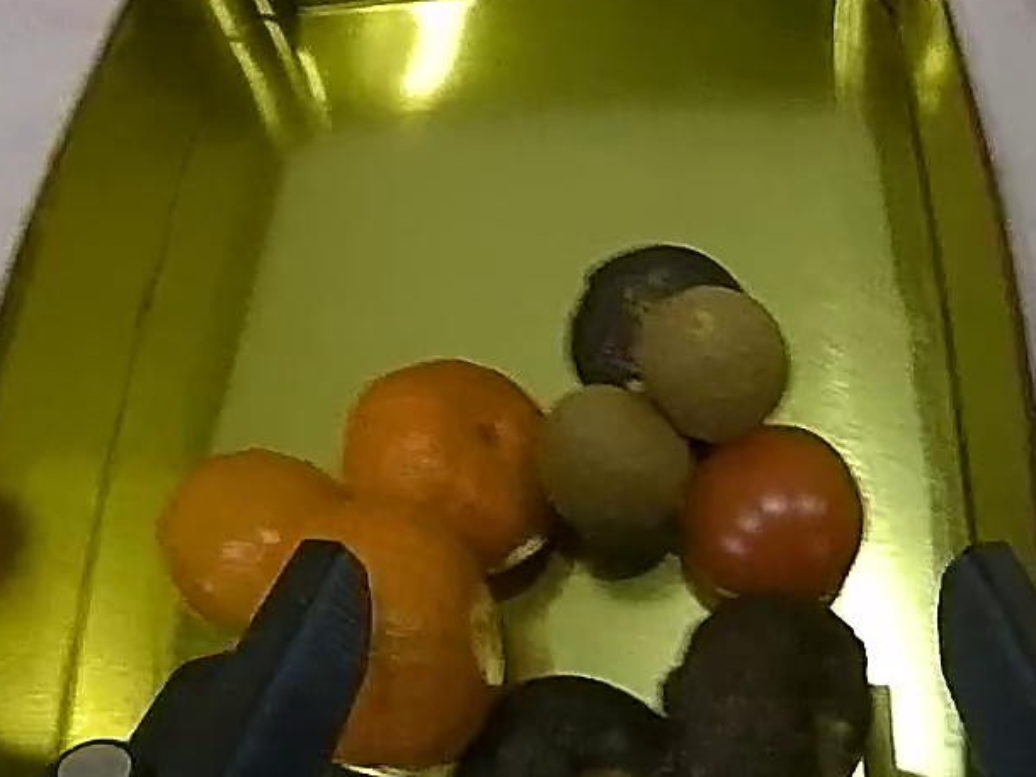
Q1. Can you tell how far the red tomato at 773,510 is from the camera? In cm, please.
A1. 16.2

